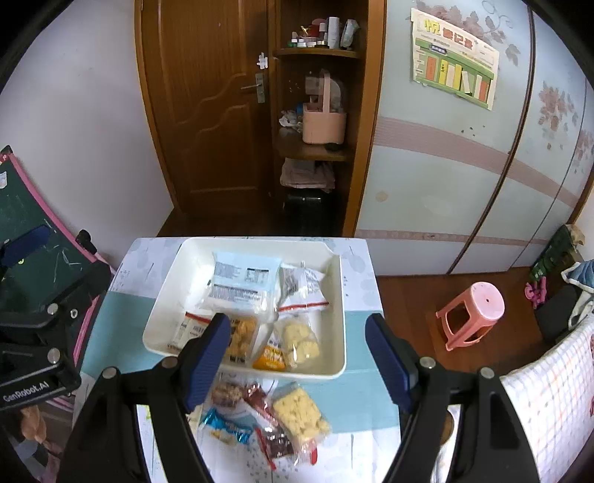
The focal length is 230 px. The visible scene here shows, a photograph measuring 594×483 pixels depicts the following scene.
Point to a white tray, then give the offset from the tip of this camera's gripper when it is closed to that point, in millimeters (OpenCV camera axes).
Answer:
(336, 356), offset (56, 113, 180)

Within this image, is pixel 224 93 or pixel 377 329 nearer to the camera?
pixel 377 329

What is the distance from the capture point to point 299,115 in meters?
1.081

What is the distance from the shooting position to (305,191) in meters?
1.156

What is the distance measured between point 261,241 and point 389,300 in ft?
3.248

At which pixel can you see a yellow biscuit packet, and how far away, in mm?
(297,339), 334 mm

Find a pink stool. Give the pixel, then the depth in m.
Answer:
[471,316], 0.807 m

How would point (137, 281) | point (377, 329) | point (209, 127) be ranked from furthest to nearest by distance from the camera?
point (209, 127)
point (137, 281)
point (377, 329)

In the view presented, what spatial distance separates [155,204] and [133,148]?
1.493 feet

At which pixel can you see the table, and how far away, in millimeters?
(357, 401), 303 millimeters

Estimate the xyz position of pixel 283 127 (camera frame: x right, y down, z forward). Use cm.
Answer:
(-7.3, -67.3, 106.2)

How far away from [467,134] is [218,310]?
3.358 ft

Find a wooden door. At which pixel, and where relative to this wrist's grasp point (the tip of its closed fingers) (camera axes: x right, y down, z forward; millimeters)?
(208,111), offset (-554, -928, 990)

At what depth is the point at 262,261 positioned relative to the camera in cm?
44.2

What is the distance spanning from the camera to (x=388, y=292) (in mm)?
1215

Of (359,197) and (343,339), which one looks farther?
(359,197)

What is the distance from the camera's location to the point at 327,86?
669mm

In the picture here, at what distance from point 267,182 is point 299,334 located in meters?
1.364

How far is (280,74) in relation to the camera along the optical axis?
0.962 meters

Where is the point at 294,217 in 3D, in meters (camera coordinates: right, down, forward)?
(-0.019, -0.215, 1.257)

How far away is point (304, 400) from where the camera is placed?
0.932ft

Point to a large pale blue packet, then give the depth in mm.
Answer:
[243, 284], 412 mm

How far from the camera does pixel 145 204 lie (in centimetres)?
124.7
